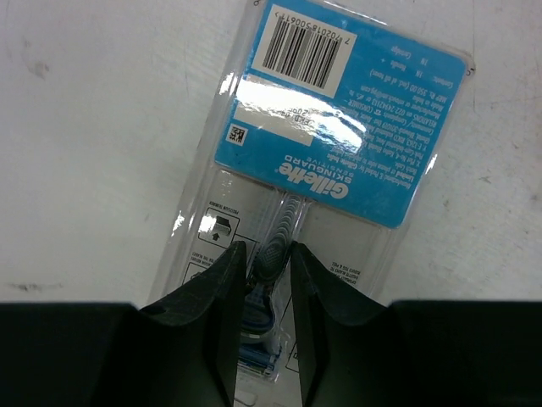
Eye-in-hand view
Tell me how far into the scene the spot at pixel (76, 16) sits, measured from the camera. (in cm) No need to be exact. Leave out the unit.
15
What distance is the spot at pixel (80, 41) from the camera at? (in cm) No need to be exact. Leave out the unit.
15
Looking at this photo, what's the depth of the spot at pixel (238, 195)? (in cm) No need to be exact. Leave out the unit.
16
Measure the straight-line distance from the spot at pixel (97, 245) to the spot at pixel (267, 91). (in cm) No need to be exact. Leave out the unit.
11
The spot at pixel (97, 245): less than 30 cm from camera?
yep
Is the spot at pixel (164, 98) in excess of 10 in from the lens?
nope
